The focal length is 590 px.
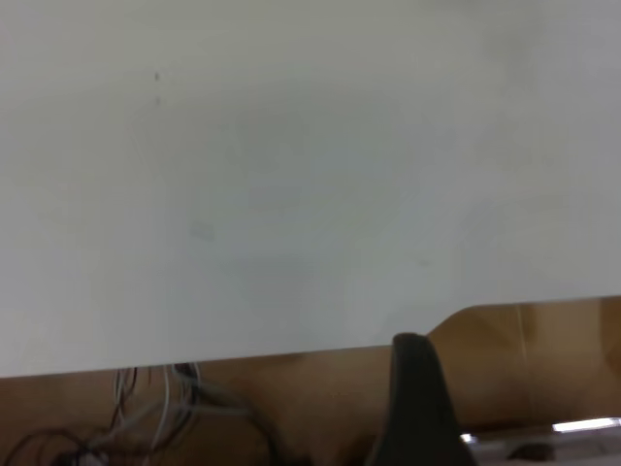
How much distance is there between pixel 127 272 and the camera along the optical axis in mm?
474

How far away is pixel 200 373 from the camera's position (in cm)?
104.6

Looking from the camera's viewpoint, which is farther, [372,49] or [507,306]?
[372,49]

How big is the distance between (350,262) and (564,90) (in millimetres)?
235

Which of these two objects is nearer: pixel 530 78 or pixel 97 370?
pixel 97 370

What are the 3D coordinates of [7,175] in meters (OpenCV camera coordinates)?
(-0.251, -0.053, 0.487)

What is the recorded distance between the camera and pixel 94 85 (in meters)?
0.503

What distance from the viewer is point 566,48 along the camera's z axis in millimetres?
516

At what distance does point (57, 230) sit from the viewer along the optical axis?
479 millimetres

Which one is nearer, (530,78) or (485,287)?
(485,287)

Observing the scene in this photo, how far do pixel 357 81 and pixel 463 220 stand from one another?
14.9 centimetres

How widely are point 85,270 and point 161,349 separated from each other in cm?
8.7

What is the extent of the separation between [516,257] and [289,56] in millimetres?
254

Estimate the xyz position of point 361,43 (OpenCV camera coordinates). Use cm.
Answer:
(3.8, -17.0, 51.5)

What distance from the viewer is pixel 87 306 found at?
46.8 centimetres

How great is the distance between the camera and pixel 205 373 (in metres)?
1.040

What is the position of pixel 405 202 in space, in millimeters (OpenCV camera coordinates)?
(72, -31, 488)

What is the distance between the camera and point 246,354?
1.523 feet

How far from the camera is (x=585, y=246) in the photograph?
1.586ft

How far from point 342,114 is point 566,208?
200mm

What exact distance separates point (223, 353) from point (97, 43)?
11.21 inches
